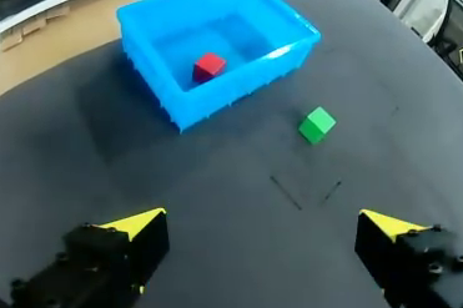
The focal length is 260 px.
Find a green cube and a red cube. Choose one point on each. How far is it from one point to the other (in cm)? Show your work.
Green cube: pixel (317, 124), depth ≈ 31.3 cm
Red cube: pixel (209, 65), depth ≈ 31.1 cm
Gap in the image plane ≈ 15.0 cm
Depth gap = 31.3 − 31.1 = 0.2 cm
Distance = √(gap in the image plane² + depth gap²) = √(15.0² + 0.2²) = 15.0 cm
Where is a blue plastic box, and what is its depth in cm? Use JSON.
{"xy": [233, 19], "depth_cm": 42.4}
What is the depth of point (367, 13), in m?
0.625
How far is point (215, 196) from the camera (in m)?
0.257
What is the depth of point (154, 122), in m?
0.284
